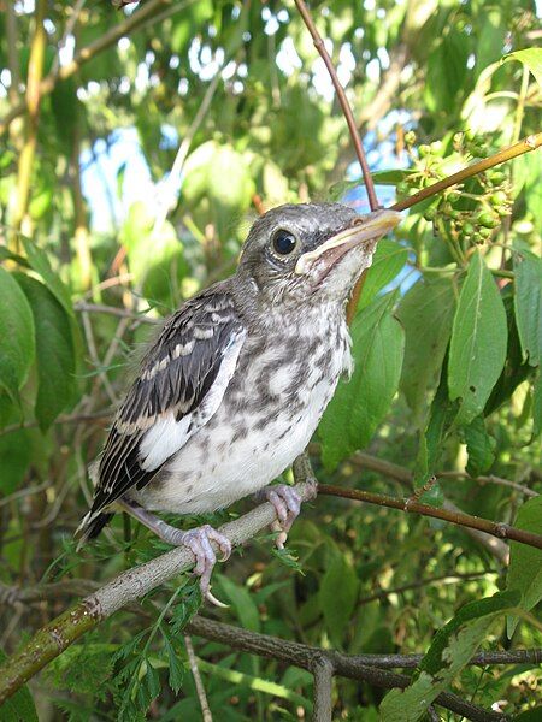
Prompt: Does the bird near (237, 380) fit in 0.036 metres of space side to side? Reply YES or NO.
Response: NO

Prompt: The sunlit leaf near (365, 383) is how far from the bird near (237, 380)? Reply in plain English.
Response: Roughly 0.033 metres.

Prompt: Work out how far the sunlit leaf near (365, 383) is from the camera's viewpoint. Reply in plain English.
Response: Around 0.313 metres.

